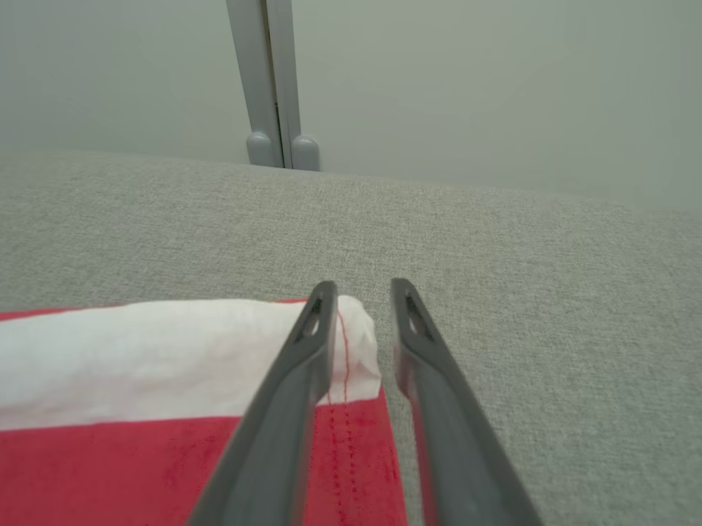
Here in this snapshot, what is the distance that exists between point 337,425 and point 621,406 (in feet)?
0.36

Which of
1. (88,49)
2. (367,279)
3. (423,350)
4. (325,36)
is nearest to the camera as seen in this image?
(423,350)

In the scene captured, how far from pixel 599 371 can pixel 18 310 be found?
24.5 centimetres

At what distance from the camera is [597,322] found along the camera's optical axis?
0.17m

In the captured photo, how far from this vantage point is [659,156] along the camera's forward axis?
1.542ft

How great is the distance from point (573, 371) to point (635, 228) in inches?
5.11

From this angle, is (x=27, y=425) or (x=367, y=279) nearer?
(x=27, y=425)

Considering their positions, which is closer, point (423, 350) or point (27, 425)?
point (423, 350)

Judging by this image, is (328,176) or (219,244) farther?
(328,176)

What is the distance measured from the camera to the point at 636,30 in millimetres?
376

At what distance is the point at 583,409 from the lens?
0.447 ft

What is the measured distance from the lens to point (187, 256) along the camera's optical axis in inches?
7.15

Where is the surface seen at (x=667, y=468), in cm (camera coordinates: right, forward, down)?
(11.1, 12.2, 7.2)

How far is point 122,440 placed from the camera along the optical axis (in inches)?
4.41

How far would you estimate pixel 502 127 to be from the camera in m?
0.48

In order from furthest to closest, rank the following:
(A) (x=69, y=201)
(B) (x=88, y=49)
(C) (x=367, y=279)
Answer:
(B) (x=88, y=49), (A) (x=69, y=201), (C) (x=367, y=279)

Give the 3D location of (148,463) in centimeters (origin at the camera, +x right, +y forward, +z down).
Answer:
(-6.2, 10.9, 6.1)

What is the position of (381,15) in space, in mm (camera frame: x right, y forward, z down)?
(35, 406, -280)

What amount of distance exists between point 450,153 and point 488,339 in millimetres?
414

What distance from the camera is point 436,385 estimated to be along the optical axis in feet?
0.22

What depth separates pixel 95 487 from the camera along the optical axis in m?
0.10

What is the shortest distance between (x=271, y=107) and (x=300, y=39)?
103 mm

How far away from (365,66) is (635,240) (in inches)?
14.31
